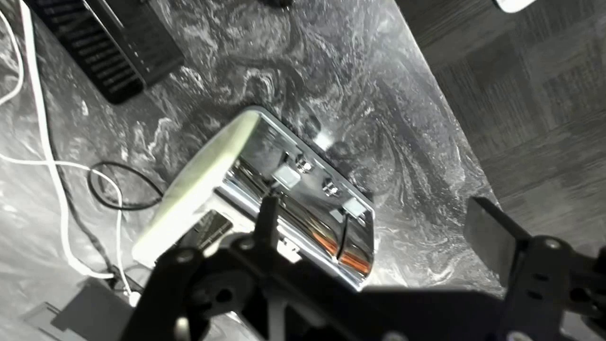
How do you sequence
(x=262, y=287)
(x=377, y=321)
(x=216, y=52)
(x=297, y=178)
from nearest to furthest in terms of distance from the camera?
(x=377, y=321) < (x=262, y=287) < (x=297, y=178) < (x=216, y=52)

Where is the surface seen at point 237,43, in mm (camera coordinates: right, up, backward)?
(-90, 173, -468)

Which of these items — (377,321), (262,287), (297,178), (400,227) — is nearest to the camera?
(377,321)

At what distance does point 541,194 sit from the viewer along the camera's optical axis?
5.846ft

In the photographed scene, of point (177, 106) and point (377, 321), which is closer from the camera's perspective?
point (377, 321)

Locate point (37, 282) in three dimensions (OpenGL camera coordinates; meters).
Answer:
(-0.547, -0.226, -0.712)

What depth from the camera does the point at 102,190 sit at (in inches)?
22.71

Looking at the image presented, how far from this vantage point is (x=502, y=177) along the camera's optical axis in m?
1.743

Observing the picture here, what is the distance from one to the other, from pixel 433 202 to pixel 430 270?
6.66 inches

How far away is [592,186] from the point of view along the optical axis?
5.685 feet

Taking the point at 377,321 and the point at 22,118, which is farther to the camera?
the point at 22,118

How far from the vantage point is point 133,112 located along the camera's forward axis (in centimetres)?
51.7

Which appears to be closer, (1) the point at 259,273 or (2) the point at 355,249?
(1) the point at 259,273

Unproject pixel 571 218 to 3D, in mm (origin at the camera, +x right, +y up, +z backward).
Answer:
(1412, -245, -1843)

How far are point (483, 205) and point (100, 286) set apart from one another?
776 millimetres

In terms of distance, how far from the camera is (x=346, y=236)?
0.480 meters

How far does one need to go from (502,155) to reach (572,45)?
0.523m

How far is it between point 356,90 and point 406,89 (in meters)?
0.070

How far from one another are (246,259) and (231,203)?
289mm

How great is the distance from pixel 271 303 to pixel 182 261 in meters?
0.030

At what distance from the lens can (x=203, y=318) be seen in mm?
112

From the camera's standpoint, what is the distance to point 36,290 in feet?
2.390

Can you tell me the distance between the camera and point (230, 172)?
1.289 feet
